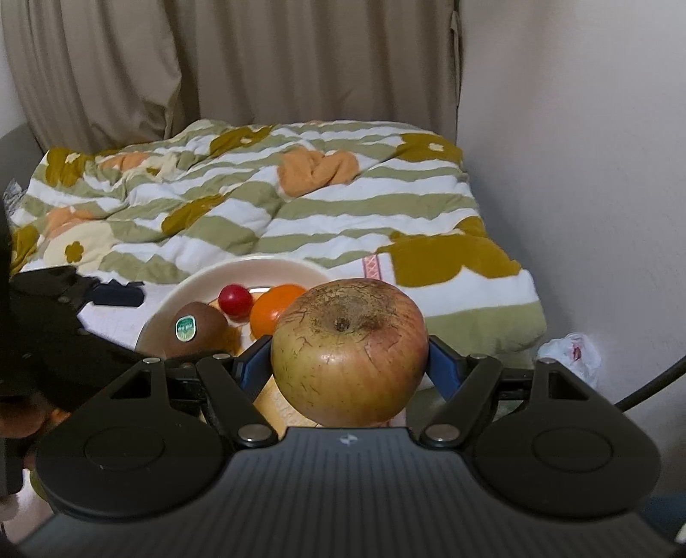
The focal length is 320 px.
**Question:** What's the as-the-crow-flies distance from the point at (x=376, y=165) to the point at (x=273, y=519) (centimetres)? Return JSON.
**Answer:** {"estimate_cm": 88.2}

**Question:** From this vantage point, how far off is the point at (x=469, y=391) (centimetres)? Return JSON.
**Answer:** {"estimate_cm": 7.4}

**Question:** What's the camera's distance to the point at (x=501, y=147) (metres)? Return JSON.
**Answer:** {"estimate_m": 0.821}

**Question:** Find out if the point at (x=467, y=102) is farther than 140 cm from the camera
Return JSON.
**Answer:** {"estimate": false}

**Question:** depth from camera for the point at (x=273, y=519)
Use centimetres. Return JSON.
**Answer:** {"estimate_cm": 3.6}

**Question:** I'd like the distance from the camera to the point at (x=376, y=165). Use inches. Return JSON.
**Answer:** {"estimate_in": 33.6}

